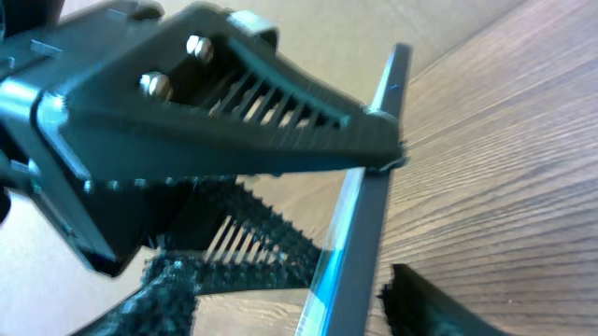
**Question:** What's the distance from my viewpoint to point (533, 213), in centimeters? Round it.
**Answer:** approximately 23cm

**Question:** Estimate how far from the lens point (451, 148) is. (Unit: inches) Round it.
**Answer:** approximately 13in

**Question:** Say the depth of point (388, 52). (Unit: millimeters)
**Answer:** approximately 495mm

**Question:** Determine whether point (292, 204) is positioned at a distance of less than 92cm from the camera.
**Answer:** yep

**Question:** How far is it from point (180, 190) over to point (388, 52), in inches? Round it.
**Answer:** approximately 18in

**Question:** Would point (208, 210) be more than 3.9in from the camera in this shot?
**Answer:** yep

